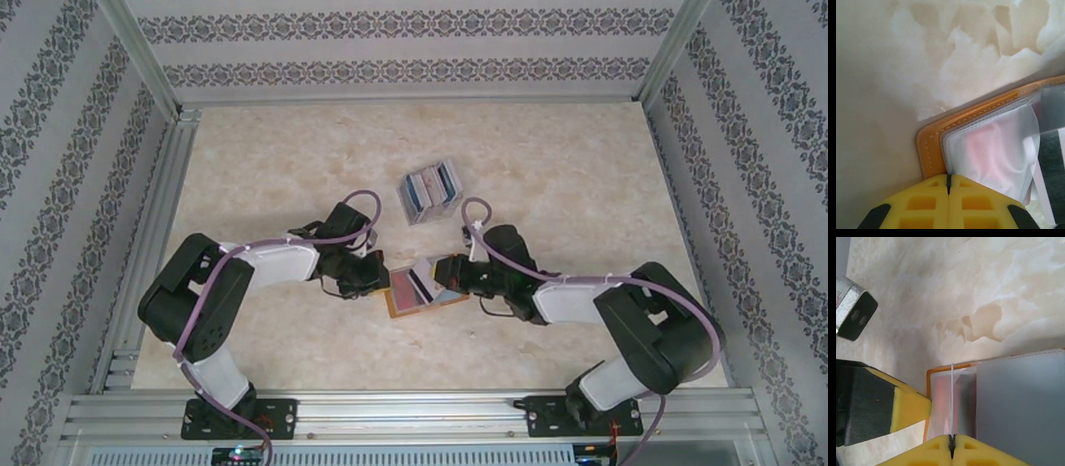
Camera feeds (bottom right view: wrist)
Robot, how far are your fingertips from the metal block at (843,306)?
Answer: Around 5.1 in.
